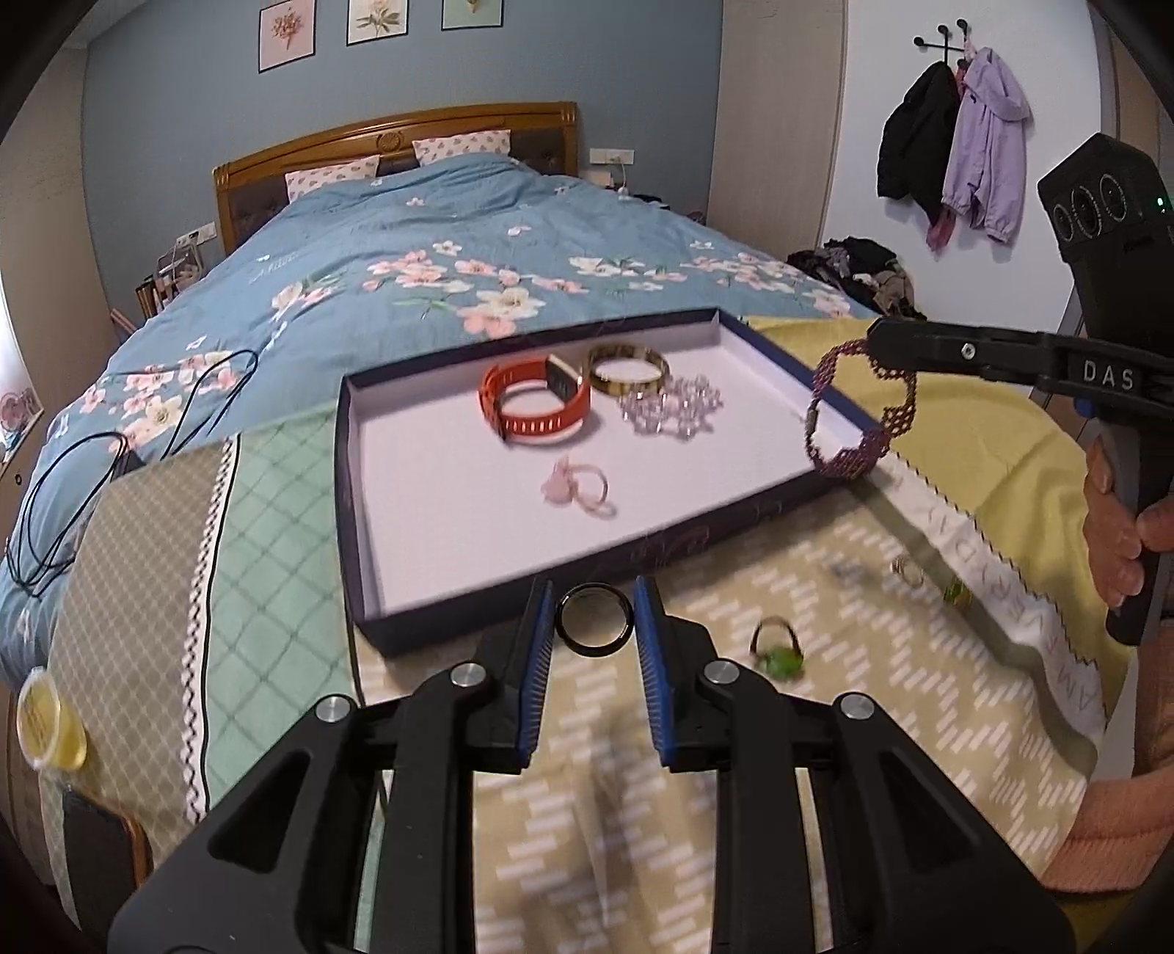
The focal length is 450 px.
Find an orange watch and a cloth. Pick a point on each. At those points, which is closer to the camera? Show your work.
Orange watch: at (564, 382), depth: about 27.7 cm
Cloth: at (907, 147), depth: about 99.1 cm
Comparison: 27.7 < 99.1
Closer: orange watch
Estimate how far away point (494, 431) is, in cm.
26.5
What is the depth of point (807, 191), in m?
1.643
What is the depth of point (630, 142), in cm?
196.2
